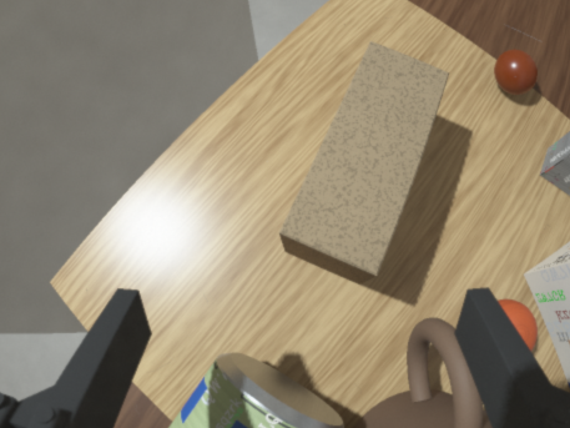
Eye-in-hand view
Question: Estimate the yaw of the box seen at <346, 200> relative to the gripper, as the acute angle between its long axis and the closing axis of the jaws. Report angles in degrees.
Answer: Approx. 65°

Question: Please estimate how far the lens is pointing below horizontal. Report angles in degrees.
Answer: Approx. 76°

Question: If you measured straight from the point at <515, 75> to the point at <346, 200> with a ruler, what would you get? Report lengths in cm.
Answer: Approx. 14.9 cm

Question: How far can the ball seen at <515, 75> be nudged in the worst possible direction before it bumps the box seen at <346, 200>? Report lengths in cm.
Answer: Approx. 6.0 cm

